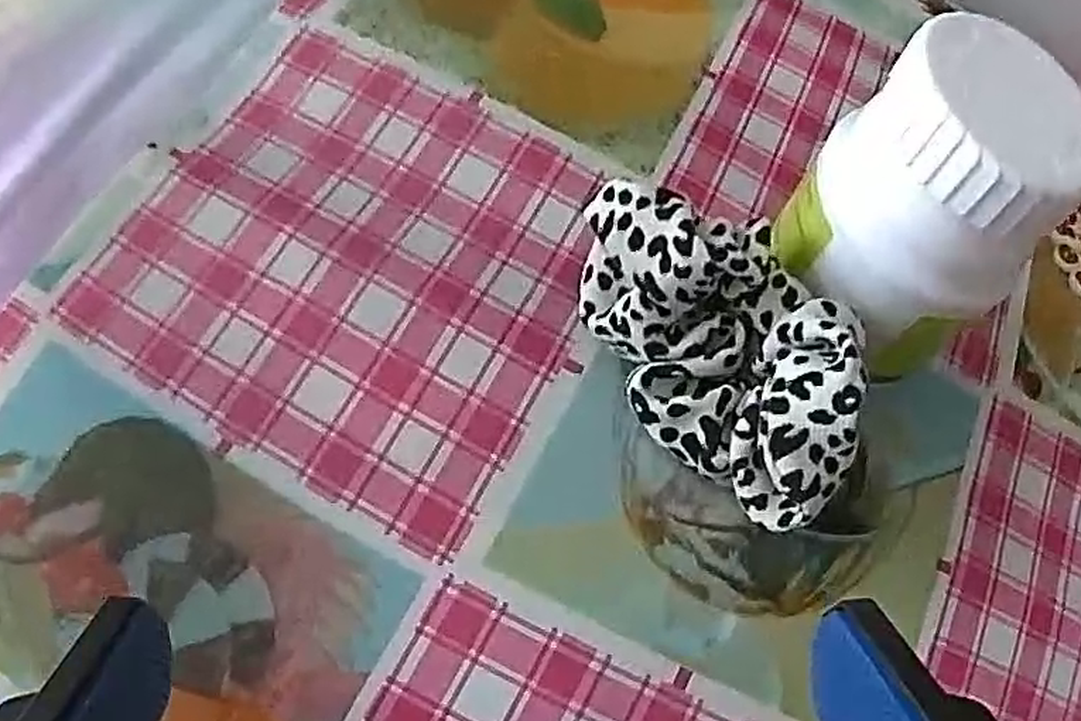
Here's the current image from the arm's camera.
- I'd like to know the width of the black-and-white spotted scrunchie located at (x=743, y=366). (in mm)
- 50 mm.
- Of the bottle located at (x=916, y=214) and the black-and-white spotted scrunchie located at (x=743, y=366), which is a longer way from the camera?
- The black-and-white spotted scrunchie.
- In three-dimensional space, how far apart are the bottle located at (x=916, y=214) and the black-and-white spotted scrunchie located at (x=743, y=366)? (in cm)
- 5.9 cm.
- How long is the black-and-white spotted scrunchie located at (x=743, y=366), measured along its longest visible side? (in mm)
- 85 mm.
